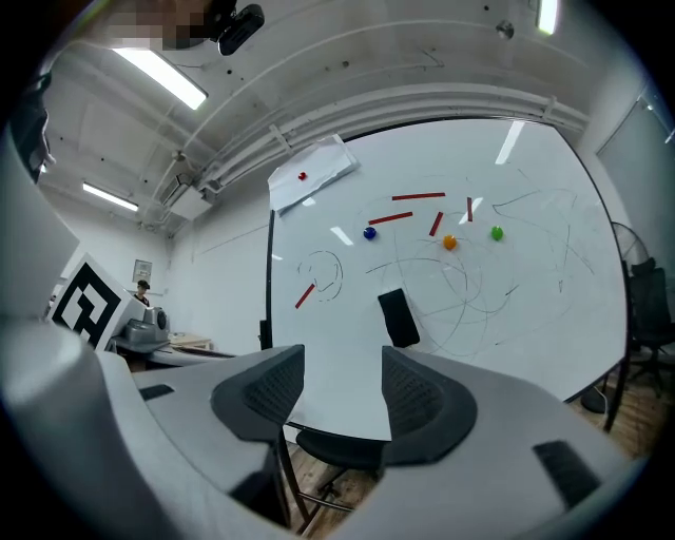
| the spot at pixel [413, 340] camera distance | 0.262 m |
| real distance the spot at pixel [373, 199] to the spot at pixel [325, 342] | 0.373 m |
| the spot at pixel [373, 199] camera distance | 0.384 m |
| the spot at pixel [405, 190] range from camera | 0.357 m |
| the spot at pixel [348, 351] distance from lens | 0.335 m |
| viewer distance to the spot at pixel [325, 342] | 0.358 m |
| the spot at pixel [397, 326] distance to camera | 0.281 m |
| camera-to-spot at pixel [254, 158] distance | 1.557 m |
